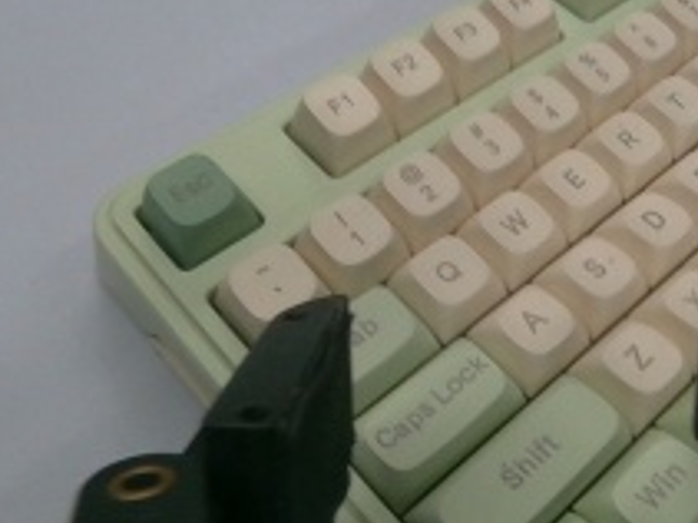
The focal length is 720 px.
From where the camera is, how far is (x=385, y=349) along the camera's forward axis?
0.132m

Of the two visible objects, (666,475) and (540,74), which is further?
(540,74)

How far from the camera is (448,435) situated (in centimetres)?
12.2

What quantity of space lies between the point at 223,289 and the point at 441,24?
3.30 inches

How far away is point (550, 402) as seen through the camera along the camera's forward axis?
0.410 feet

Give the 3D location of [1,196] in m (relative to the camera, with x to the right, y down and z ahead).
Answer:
(-0.090, -0.016, 0.206)

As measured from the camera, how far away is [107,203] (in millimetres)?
161

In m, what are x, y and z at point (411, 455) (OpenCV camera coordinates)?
(0.011, 0.033, 0.121)

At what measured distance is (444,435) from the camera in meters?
0.122

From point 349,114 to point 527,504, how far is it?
0.091 meters

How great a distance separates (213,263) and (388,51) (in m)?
0.064

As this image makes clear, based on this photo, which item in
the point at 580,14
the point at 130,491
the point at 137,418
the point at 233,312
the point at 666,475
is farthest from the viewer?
the point at 580,14

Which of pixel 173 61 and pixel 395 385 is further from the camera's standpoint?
pixel 173 61

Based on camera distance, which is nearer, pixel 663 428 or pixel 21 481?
pixel 663 428

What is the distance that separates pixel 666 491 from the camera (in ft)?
0.375

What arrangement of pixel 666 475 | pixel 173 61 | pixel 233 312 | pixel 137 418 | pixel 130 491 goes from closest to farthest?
pixel 130 491, pixel 666 475, pixel 233 312, pixel 137 418, pixel 173 61

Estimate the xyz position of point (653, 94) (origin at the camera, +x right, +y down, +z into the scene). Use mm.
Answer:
(73, -40, 167)

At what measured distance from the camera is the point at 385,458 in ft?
0.395

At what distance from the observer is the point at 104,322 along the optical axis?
0.179 metres

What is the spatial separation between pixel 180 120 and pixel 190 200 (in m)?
0.077

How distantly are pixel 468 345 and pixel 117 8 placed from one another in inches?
7.16

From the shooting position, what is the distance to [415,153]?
156 mm

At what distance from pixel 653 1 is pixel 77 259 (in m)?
0.166
